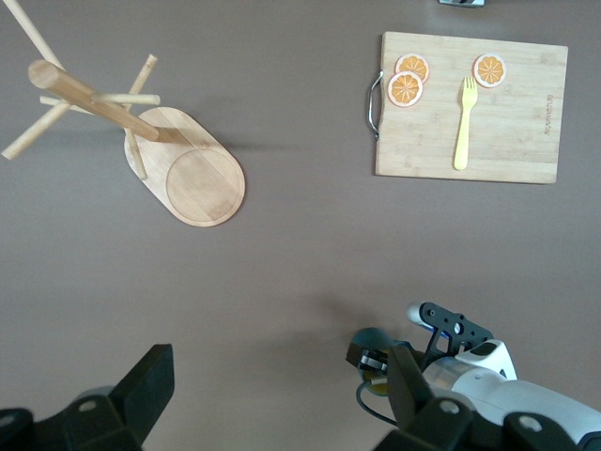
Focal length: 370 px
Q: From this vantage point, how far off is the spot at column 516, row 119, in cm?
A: Its depth is about 63.2 cm.
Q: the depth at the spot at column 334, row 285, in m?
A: 0.643 m or so.
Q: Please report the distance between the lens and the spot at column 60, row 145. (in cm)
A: About 58.8 cm.
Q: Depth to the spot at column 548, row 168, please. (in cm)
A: Roughly 64.5 cm from the viewpoint.
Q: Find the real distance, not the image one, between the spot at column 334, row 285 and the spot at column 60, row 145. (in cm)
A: About 51.2 cm, straight-line.
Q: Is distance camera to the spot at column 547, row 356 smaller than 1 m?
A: Yes
